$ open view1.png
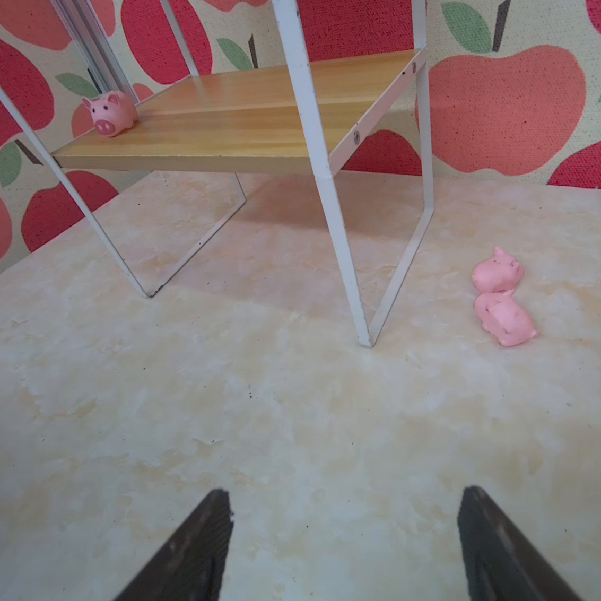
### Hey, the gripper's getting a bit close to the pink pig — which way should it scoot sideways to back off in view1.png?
Right

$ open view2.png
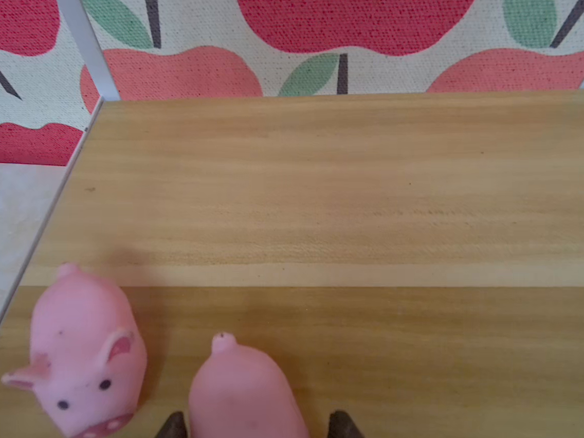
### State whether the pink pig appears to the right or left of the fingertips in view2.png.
Left

